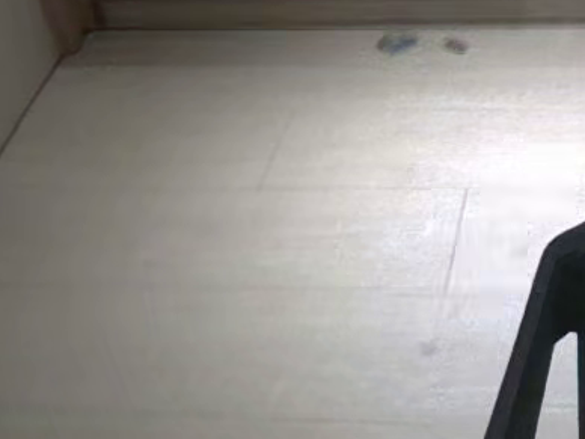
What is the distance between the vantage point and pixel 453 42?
5.221 feet

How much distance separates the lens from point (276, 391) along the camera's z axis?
3.530 feet

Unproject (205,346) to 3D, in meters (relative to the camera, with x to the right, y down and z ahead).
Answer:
(-0.092, 0.144, 1.158)

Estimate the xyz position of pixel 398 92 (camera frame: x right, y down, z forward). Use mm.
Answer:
(165, -193, 1505)

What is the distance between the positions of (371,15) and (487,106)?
32.3 cm

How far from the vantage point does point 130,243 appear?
4.393 ft

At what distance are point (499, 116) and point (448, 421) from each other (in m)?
0.57

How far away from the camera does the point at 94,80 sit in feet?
5.56

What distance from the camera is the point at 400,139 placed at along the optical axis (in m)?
1.40

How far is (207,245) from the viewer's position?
1.30 meters

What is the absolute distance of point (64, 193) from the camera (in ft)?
4.78

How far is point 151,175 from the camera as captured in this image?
1.45 meters

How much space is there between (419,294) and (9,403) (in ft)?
1.52

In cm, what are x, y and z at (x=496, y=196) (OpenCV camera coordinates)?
(26.6, -3.2, 126.1)

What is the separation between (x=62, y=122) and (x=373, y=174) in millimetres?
514

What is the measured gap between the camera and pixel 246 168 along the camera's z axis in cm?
141.9

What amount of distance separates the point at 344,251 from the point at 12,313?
0.40 metres
